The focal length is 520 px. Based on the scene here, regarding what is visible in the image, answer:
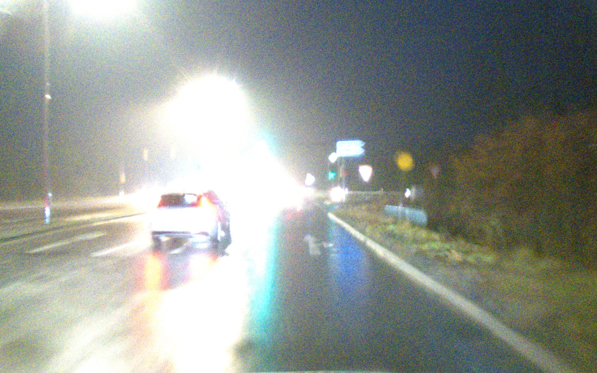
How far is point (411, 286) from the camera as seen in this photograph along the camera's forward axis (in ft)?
26.6

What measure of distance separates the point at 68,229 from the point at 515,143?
14694mm

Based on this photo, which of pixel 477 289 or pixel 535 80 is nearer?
pixel 477 289

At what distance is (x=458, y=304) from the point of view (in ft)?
22.8

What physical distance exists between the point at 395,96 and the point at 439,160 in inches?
330

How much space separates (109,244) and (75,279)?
16.5 feet

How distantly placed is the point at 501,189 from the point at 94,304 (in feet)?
34.1

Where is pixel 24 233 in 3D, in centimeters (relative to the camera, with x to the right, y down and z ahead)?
(-818, 133, 1549)

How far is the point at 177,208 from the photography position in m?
12.6

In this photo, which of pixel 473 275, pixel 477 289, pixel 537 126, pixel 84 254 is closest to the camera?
pixel 477 289

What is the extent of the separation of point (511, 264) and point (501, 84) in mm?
31116

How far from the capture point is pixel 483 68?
118ft

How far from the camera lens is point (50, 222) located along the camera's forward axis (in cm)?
1886

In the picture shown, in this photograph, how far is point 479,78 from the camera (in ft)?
122

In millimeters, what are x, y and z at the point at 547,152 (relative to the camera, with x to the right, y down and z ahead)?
(6303, -809, 12974)

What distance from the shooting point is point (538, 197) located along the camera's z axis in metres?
12.3

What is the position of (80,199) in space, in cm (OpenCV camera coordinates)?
(-2884, 159, 6846)

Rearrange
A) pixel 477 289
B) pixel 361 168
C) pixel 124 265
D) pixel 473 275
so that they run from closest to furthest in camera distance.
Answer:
pixel 477 289, pixel 473 275, pixel 124 265, pixel 361 168

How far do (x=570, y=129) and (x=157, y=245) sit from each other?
10.8m

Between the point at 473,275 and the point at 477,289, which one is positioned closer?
the point at 477,289

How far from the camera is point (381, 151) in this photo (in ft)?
159

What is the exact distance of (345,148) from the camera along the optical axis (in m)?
48.7
